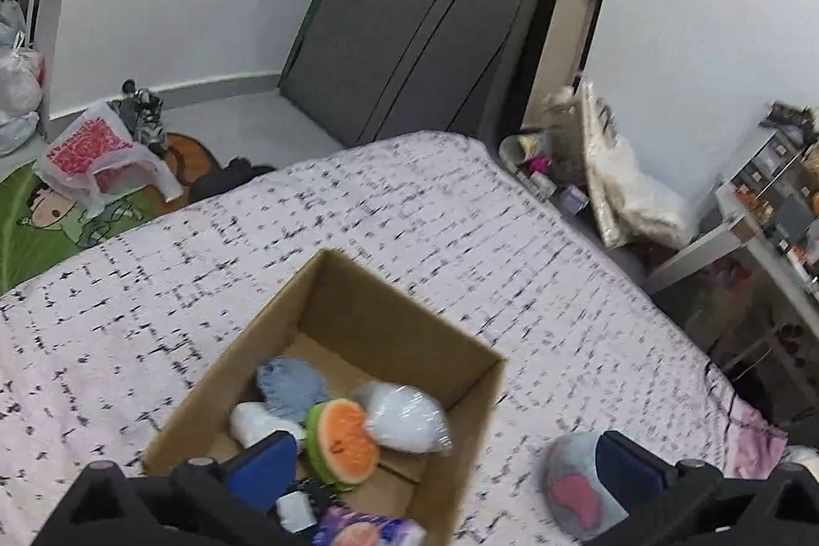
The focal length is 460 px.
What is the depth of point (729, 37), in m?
0.801
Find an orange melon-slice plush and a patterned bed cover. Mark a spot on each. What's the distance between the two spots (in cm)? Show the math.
Orange melon-slice plush: at (345, 439), depth ≈ 29.2 cm
Patterned bed cover: at (146, 310), depth ≈ 30.2 cm
Offset in the image plane ≈ 19.0 cm
Depth offset = 30.2 - 29.2 = 1.0 cm
Distance = √(offset in the image plane² + depth offset²) = √(19.0² + 1.0²) = 19.0 cm
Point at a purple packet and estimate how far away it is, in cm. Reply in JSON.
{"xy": [367, 534], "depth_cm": 23.9}
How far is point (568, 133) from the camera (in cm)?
90.4
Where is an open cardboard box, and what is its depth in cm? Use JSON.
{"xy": [385, 310], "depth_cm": 33.1}
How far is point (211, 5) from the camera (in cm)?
97.0
